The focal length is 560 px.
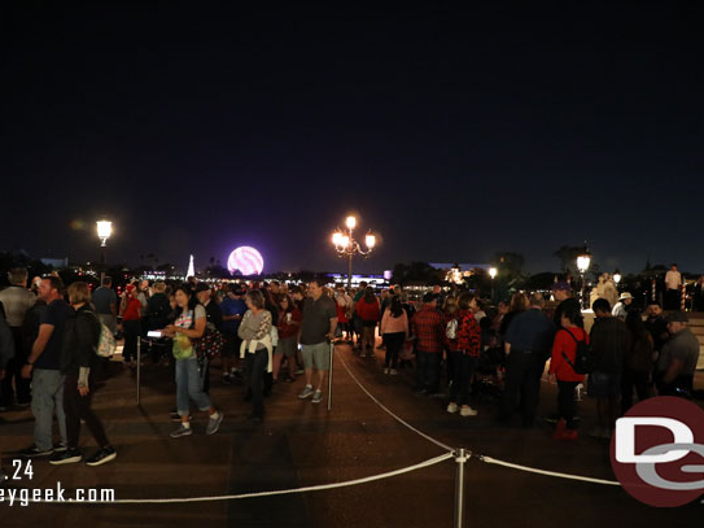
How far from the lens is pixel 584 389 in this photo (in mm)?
11209

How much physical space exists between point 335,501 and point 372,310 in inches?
380

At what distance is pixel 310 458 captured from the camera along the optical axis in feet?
20.7

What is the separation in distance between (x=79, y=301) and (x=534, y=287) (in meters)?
53.4

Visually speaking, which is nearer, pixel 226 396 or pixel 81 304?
pixel 81 304

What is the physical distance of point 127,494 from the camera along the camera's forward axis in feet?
16.8

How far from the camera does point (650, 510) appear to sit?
5.19 m

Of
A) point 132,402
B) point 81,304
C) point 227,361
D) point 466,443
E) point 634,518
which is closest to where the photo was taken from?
point 634,518

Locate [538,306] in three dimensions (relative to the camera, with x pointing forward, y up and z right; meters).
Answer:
(8.22, -0.63, 2.72)

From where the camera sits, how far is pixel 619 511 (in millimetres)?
5115

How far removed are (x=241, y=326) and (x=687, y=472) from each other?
18.1 ft

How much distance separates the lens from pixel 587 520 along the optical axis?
16.1 ft

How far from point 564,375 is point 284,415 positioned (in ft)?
13.2

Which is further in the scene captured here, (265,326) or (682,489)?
(265,326)

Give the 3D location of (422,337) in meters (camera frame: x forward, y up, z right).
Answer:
(10.06, -1.33, 1.26)

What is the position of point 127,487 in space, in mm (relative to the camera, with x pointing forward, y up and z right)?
(5282, -2140, -2151)

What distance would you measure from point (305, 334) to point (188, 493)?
413 centimetres

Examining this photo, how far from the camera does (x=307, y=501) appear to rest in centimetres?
512

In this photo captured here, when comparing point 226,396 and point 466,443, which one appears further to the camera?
point 226,396

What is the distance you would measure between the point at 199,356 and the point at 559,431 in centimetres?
480

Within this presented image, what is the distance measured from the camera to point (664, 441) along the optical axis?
7.16 meters

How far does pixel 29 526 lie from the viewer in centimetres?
441

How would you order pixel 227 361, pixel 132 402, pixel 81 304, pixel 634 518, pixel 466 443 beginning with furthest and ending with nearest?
pixel 227 361
pixel 132 402
pixel 466 443
pixel 81 304
pixel 634 518
